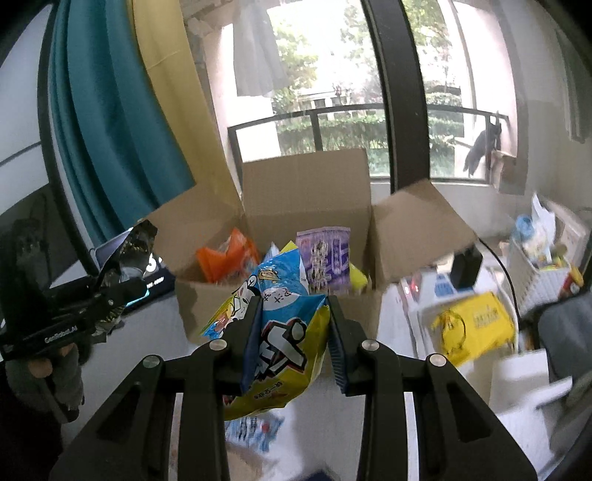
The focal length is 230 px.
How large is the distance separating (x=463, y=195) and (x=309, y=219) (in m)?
1.795

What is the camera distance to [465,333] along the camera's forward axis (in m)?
0.194

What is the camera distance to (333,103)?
4.972 feet

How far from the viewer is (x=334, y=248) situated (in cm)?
35.3

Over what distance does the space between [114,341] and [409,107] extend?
73.0cm

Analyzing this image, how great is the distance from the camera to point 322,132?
5.484ft

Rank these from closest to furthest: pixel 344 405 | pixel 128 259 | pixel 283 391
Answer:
pixel 283 391, pixel 128 259, pixel 344 405

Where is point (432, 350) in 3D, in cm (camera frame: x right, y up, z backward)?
(18.7, -14.6, -23.8)

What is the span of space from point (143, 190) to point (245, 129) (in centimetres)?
159.1

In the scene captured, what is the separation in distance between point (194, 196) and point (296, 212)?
0.690 ft

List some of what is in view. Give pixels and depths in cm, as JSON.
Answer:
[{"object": "open brown cardboard box", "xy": [307, 189], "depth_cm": 43.8}, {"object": "purple printed packet", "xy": [326, 259], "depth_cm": 34.9}, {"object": "white tabletop", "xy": [148, 333], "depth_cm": 36.5}, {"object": "yellow flat package", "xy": [474, 329], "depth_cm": 19.3}, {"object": "orange packet", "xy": [226, 259], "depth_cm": 30.1}]

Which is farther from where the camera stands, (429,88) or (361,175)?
(429,88)

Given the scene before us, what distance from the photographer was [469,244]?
0.175 m

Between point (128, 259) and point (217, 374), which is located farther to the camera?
point (128, 259)

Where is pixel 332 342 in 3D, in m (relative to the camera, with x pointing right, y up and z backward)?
(0.018, -0.045, -0.095)

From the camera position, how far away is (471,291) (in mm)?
287

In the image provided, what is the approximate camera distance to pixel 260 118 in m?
1.707

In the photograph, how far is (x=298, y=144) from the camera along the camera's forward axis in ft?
5.826
